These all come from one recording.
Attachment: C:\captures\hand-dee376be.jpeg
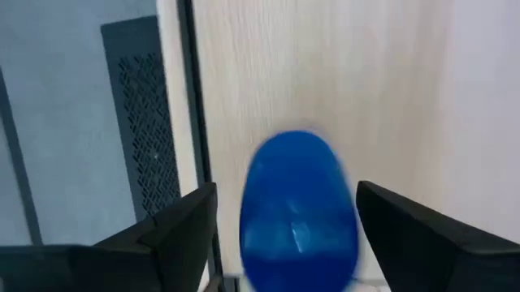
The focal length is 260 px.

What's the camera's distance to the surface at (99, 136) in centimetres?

117.0

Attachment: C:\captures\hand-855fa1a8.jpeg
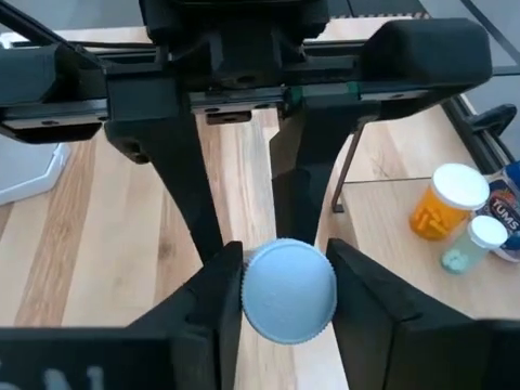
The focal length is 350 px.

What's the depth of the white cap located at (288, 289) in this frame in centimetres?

9.0

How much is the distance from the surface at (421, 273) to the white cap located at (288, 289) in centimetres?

27.6

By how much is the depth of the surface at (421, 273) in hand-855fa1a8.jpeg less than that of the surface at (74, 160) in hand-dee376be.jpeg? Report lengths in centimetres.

89.8

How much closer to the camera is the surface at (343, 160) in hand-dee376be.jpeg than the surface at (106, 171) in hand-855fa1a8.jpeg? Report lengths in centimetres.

28.0

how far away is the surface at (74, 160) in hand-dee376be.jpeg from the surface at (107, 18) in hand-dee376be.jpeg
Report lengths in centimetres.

66.0

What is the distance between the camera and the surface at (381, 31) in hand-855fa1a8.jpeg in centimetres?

13.4

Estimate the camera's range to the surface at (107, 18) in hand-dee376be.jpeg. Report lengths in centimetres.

106.8

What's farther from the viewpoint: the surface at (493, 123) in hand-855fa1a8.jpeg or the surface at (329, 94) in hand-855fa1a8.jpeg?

surface at (493, 123) in hand-855fa1a8.jpeg

